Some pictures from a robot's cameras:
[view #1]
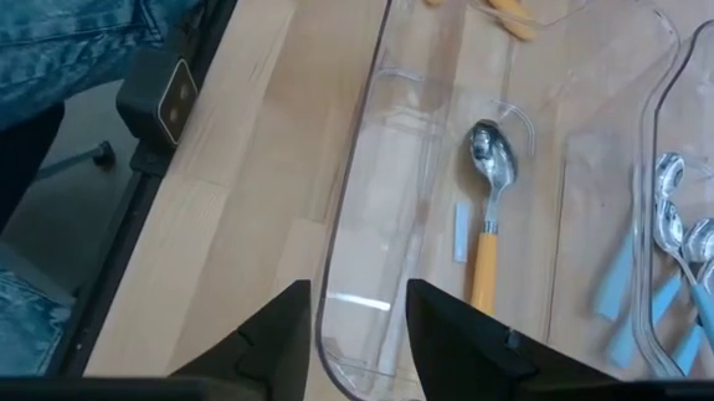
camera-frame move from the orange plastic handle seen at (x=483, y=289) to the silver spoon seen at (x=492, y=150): 1.9cm to the right, 9.9cm up and 3.0cm forward
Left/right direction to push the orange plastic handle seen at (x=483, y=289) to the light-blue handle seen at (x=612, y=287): right.
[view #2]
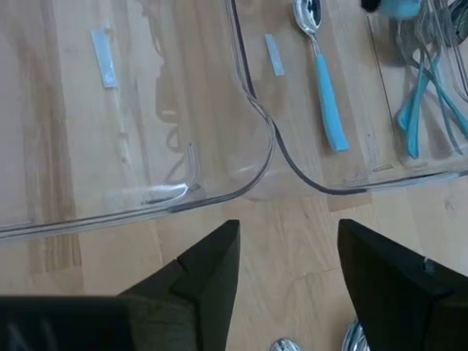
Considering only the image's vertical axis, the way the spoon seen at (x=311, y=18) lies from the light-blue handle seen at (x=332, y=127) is up.
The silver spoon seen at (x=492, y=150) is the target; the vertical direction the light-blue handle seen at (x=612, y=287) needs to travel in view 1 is up.
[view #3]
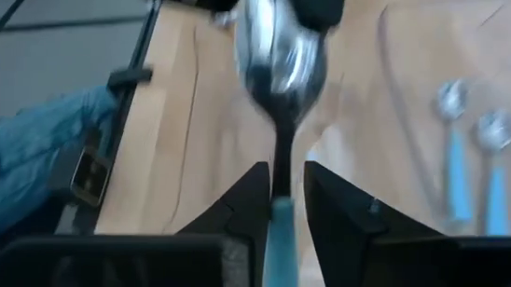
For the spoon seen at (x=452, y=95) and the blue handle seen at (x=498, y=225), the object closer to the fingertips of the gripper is the blue handle.
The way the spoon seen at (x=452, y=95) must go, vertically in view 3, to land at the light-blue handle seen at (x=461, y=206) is down.
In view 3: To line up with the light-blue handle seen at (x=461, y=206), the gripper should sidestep right.
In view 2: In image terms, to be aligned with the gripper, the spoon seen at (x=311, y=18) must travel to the left.
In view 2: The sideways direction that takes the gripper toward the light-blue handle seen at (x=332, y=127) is right.
